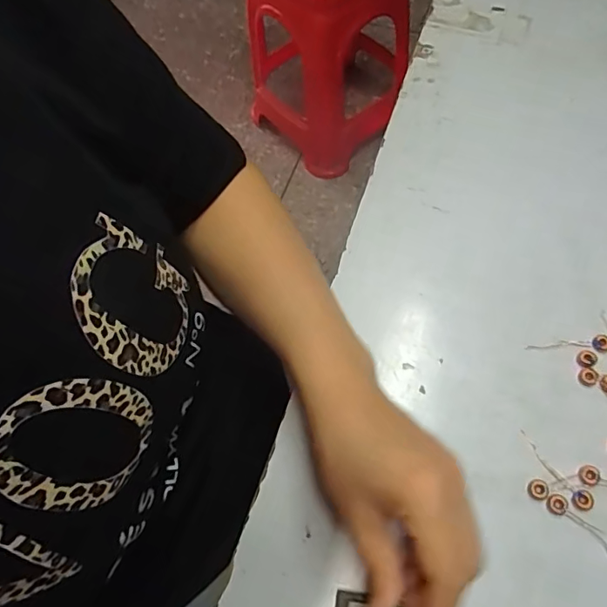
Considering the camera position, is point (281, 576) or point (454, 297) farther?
point (454, 297)

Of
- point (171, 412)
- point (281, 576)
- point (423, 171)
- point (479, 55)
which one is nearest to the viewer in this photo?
point (171, 412)

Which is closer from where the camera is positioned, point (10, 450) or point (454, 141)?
point (10, 450)

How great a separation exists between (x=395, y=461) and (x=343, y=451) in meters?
0.03

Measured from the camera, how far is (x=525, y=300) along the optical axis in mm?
380

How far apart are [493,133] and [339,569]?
1.298 feet

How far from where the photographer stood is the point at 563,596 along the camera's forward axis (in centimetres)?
29.3

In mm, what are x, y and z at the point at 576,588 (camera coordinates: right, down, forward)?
(171, 177, 295)

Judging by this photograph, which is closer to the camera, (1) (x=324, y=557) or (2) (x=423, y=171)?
(1) (x=324, y=557)

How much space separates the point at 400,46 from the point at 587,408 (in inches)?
42.61

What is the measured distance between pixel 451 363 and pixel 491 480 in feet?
0.28

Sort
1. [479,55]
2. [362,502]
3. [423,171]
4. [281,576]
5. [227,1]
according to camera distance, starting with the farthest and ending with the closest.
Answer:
1. [227,1]
2. [479,55]
3. [423,171]
4. [281,576]
5. [362,502]

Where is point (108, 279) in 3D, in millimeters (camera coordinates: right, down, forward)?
(-85, -11, 221)

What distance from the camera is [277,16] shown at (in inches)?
44.59

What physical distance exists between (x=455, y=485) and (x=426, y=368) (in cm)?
13.6

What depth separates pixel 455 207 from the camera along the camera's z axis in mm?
419

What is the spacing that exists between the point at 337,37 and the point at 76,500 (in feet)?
3.64

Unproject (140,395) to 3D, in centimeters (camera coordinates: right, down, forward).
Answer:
(-7.6, 4.4, 23.6)

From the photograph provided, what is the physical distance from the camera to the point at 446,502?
22.7cm

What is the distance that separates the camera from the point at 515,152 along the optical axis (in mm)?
443

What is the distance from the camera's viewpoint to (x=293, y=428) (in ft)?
1.13

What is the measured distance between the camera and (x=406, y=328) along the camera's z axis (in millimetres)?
377

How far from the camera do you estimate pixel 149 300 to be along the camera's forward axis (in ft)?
0.80
